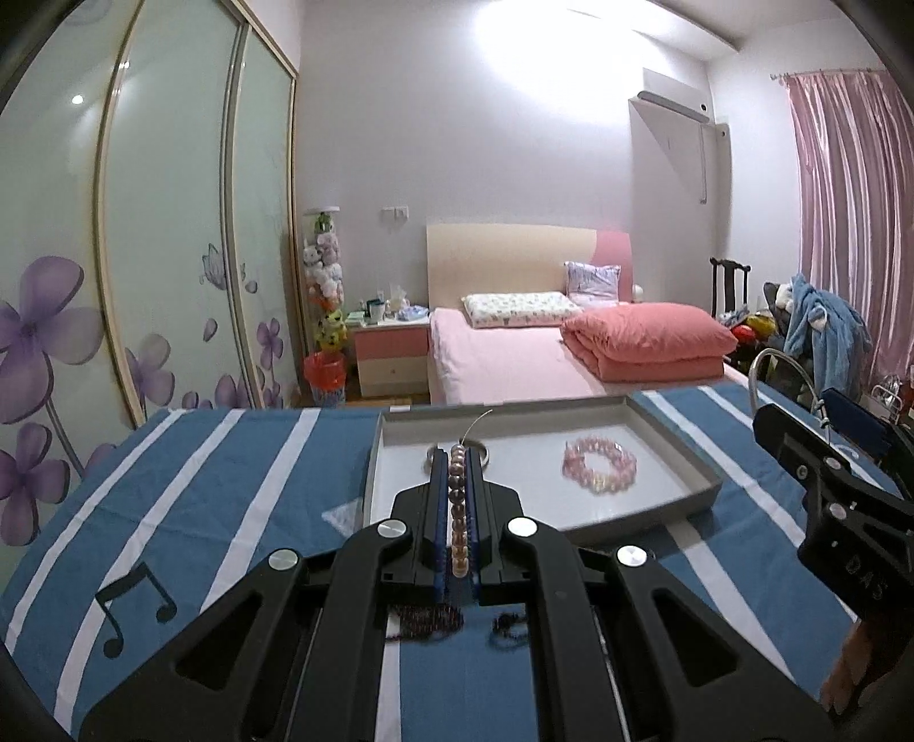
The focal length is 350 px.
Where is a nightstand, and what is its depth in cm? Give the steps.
Pixel: (392, 351)
Endpoints: (389, 320), (393, 395)
Apparent size = √((393 - 389)² + (395 - 320)²) = 75 px
Real size ≈ 46.3 cm
Depth = focal length · real size / apparent size = 350 · 46.3 / 75 = 216.1 cm
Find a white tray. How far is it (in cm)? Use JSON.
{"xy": [525, 436], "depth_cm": 40.8}
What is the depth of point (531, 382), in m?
1.292
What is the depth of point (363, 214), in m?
2.054
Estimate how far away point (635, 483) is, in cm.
31.4
